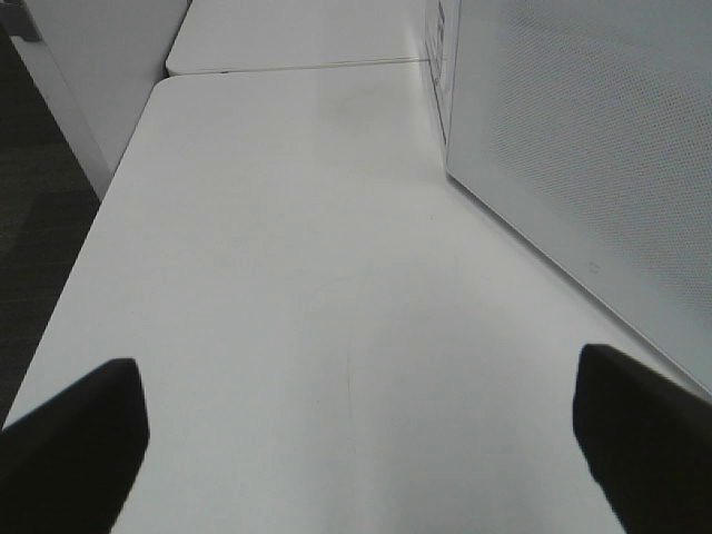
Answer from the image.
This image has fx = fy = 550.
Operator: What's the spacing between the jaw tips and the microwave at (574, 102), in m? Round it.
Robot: 0.32m.
